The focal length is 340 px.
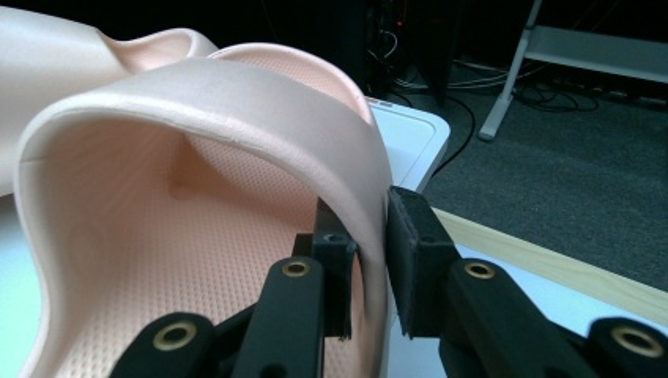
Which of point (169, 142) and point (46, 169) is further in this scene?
point (169, 142)

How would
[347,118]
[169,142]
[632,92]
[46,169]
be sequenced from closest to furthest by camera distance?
[46,169] < [347,118] < [169,142] < [632,92]

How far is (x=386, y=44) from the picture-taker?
179.9 cm

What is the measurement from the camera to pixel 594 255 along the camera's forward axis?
113.0cm

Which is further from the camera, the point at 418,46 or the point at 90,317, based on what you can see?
the point at 418,46

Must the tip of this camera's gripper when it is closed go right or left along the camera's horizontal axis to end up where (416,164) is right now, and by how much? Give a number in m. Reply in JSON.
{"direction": "right", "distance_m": 0.042}

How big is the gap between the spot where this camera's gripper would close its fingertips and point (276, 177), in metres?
0.081

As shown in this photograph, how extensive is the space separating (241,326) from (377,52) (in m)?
1.899

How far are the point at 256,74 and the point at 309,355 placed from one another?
0.082m

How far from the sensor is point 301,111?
94 millimetres

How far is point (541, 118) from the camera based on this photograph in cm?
167.0

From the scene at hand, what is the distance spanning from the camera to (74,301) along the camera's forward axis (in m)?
0.123

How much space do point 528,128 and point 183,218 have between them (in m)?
1.790

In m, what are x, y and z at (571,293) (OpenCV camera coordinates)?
(0.232, 0.101, 0.330)

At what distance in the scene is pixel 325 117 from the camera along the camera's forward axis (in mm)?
103

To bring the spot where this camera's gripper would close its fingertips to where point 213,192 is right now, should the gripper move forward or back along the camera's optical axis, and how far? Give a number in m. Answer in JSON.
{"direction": "forward", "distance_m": 0.074}

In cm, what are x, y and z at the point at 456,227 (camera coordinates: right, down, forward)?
(14.8, 4.5, 41.1)

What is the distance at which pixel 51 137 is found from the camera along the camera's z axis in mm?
88

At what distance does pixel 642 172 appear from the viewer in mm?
1377

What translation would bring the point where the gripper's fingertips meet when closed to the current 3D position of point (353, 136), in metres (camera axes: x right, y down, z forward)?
(-0.002, -0.026, 0.001)

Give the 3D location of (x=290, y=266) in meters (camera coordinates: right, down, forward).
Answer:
(-0.009, 0.017, 0.074)

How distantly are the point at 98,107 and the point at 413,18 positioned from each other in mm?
1922

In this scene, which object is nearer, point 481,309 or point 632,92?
point 481,309

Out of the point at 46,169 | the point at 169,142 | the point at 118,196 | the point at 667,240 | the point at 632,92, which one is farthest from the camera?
the point at 632,92

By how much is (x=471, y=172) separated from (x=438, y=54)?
1.802 feet

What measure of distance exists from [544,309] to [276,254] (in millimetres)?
281

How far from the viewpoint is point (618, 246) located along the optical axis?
3.771 feet
